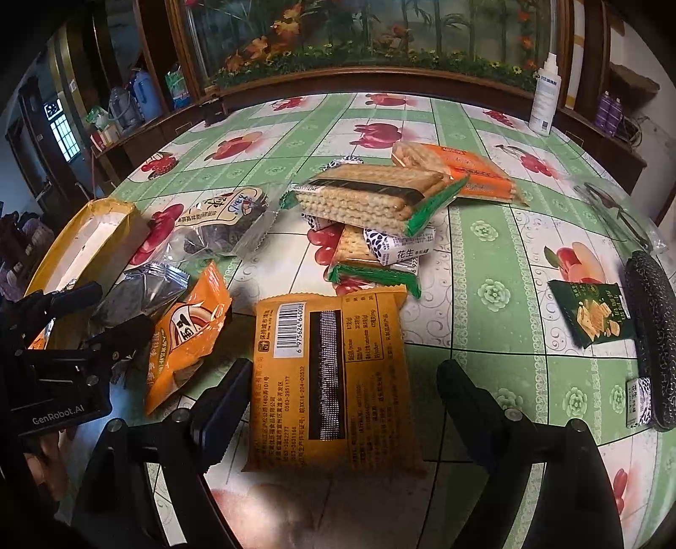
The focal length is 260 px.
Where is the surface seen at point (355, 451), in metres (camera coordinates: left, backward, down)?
(-0.004, -0.085, 0.061)

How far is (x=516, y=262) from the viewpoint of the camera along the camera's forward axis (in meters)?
0.15

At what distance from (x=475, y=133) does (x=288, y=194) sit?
295 mm

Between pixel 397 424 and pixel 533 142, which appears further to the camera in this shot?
pixel 533 142

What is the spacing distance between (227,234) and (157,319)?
0.07 metres

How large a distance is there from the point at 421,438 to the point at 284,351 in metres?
0.07

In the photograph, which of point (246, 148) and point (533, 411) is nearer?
point (533, 411)

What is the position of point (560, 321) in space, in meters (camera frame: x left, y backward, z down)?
(-0.137, -0.122, 0.019)

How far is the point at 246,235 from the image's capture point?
150 mm

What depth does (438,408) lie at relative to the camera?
0.357 feet

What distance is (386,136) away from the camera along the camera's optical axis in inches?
10.81

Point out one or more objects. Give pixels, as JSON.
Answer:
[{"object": "black case", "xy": [651, 338]}]

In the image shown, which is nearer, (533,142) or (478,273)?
(478,273)

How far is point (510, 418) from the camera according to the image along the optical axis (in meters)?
0.06

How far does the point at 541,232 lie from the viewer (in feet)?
0.55

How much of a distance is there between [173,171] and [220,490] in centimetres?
40.5

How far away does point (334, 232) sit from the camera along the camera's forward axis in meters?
0.18

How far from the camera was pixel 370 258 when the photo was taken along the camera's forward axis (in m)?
0.14
